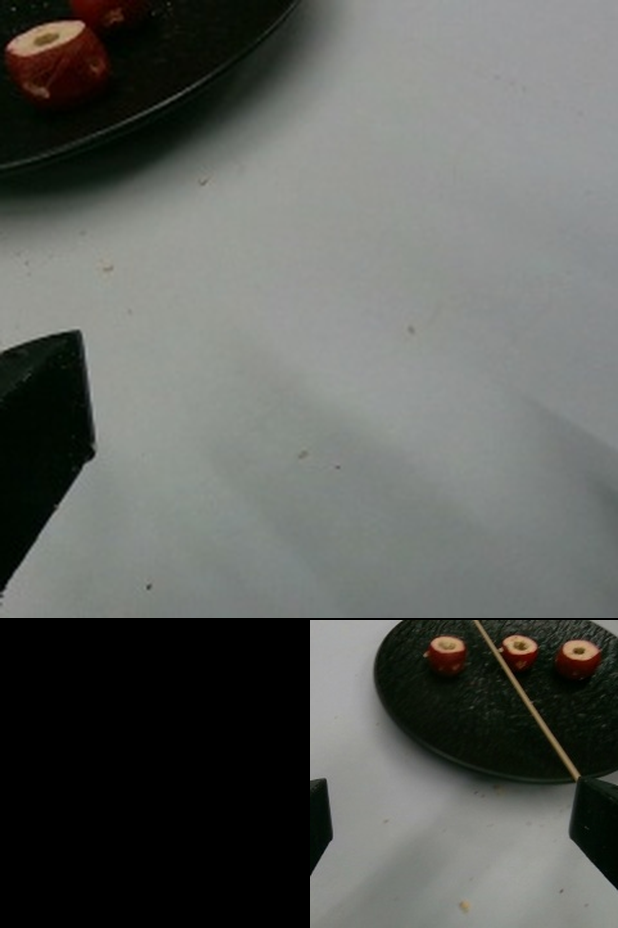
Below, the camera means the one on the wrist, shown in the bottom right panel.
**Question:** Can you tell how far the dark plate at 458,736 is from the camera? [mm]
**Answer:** Around 179 millimeters

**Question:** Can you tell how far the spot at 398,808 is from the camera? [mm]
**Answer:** Around 163 millimeters

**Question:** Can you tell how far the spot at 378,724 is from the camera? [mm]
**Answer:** Around 197 millimeters

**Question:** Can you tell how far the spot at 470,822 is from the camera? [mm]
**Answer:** Around 166 millimeters

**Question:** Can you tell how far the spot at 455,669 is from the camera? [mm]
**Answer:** Around 213 millimeters

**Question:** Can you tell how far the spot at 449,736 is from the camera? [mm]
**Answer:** Around 176 millimeters

